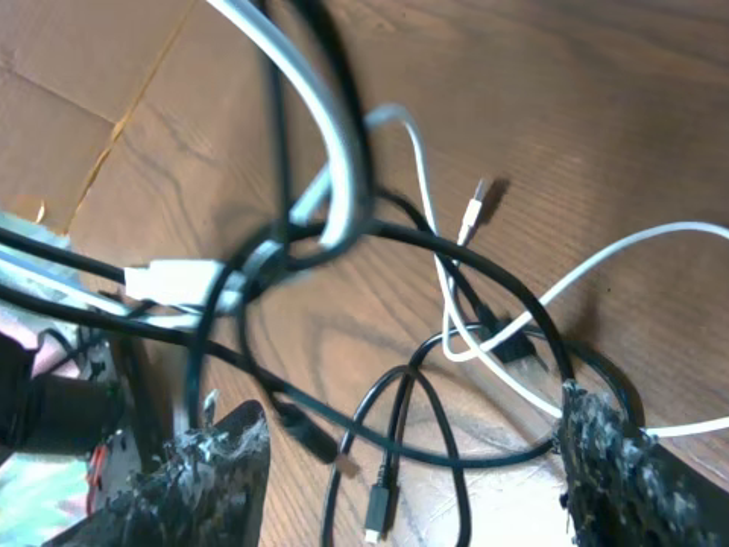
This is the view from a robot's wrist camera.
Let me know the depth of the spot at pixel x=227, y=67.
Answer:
Close to 622 mm.
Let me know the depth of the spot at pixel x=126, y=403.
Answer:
Close to 444 mm.
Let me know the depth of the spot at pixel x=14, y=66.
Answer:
Close to 763 mm.
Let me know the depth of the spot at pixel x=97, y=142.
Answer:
Close to 859 mm.
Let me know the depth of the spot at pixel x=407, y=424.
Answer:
Close to 260 mm.
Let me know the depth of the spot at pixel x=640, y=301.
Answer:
Close to 197 mm.
